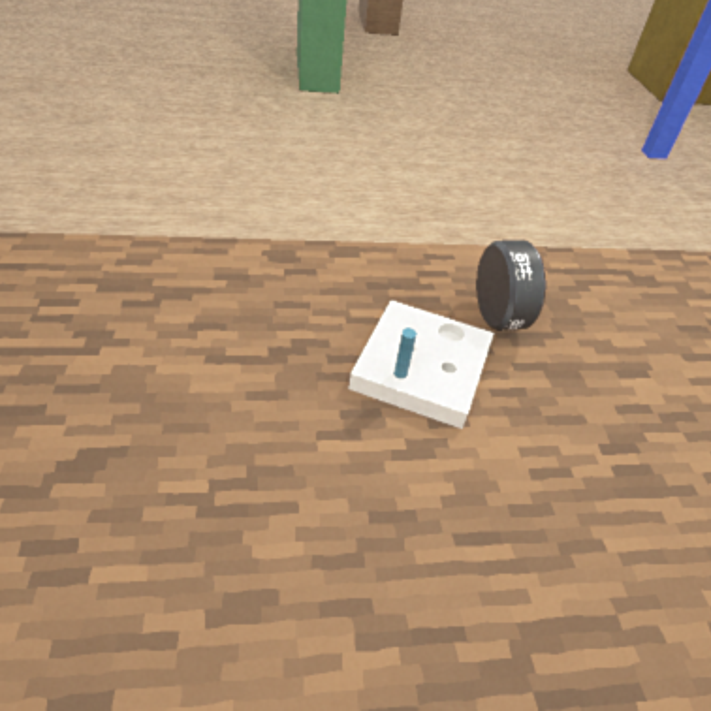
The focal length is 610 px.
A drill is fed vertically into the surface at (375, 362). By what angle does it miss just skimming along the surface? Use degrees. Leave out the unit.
90

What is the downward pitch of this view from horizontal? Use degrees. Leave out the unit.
45

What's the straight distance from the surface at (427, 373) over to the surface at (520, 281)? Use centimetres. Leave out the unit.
11.7

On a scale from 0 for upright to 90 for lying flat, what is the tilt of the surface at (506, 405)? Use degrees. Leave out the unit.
90

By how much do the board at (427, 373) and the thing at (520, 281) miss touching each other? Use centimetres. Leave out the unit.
1.0

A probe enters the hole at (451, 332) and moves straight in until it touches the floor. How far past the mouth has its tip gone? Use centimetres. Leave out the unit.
1.1

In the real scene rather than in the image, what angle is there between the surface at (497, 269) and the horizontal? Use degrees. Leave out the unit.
89

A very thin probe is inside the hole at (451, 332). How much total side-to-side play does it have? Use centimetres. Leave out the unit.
2.5

